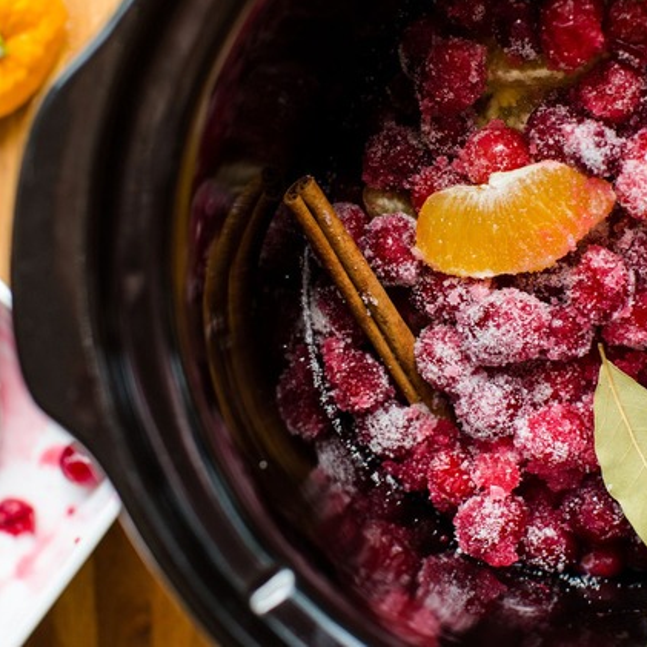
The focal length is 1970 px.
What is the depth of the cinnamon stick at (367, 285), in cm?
47.4
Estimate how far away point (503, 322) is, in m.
0.459
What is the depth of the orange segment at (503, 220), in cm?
45.9
